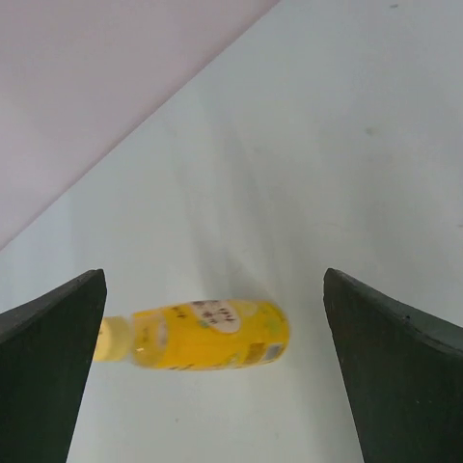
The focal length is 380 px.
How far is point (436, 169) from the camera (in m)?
0.34
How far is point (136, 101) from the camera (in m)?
0.59
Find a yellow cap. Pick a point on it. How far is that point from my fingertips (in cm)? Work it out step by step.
Where the fingertips would meet: pixel (213, 276), depth: about 14.9 cm
Yellow cap: pixel (112, 347), depth: about 25.2 cm
Forward = object depth - fingertip depth = 25.2 - 14.9 = 10.3 cm
Right of the fingertips: about -6.8 cm
Down from the fingertips: about 5.9 cm
Distance = sqrt(forward^2 + right^2 + down^2) = sqrt(10.3^2 + (-6.8)^2 + 5.9^2) = 13.7 cm
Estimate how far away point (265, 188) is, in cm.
45.7
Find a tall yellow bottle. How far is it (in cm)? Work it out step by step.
Position in the image: (203, 335)
Edges: (191, 302), (191, 369)
Size in the image = 369 - 302 = 67 px
True size: about 5.5 cm
Depth = focal length * true size / size in the image = 380 * 5.5 / 67 = 31.2 cm
